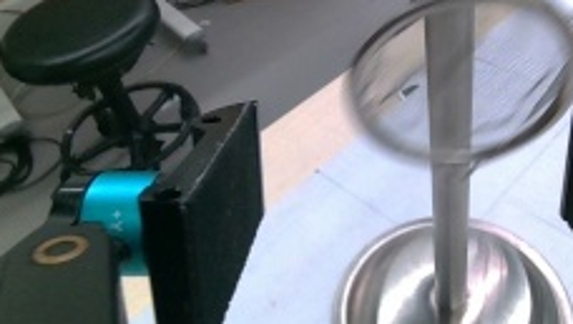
| the spot at (179, 302) observed depth | 8 cm |
| the spot at (360, 227) observed depth | 40 cm |
| the spot at (312, 184) observed depth | 44 cm |
| the spot at (275, 259) observed depth | 39 cm |
| the spot at (433, 167) observed depth | 25 cm |
